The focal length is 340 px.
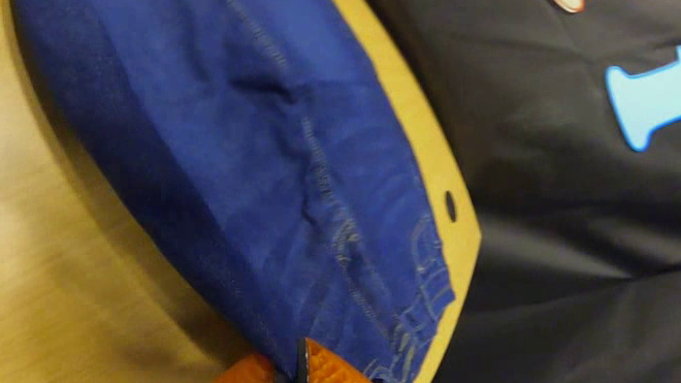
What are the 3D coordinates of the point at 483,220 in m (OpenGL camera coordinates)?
(0.304, -0.065, -0.646)

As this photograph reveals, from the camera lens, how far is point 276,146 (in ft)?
0.68

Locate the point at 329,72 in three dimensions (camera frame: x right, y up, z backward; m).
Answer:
(-0.007, 0.123, -0.284)

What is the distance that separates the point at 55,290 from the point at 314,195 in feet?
0.56

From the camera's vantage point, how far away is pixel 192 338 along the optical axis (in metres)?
0.13

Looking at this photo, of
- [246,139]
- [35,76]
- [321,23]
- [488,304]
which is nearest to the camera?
[35,76]

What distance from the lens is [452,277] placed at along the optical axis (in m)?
0.42

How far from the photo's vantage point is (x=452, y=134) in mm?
563

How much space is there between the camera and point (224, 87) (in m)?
0.18

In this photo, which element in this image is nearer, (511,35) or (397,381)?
(397,381)

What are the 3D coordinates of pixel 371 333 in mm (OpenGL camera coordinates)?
(27, -122, -228)

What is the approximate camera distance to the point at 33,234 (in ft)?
0.29

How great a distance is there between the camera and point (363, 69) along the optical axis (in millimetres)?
340

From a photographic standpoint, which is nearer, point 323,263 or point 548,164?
point 323,263

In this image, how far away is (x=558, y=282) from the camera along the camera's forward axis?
615 millimetres

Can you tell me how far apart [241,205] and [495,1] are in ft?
1.63

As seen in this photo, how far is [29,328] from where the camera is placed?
0.237 ft

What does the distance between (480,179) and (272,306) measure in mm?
534

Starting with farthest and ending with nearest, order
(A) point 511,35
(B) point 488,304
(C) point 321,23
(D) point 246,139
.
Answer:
(B) point 488,304, (A) point 511,35, (C) point 321,23, (D) point 246,139

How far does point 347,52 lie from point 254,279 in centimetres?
27.9

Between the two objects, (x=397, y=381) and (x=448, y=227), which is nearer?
(x=397, y=381)

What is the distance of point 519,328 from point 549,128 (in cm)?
51.2

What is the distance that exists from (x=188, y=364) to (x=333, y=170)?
0.18m
